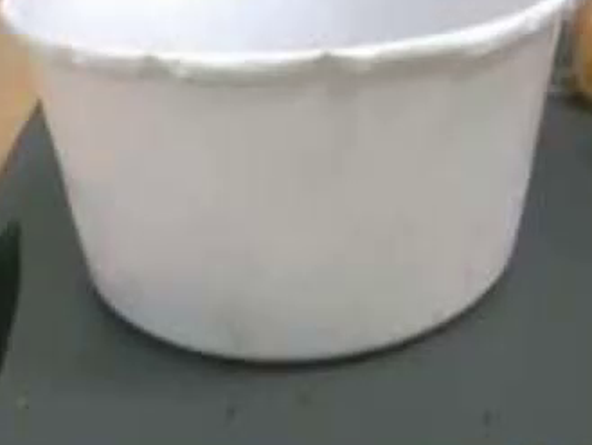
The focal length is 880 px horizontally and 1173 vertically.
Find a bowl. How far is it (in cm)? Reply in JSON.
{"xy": [297, 127], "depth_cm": 27.5}
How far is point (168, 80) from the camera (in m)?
0.273
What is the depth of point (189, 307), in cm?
31.9
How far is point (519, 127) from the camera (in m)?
0.318
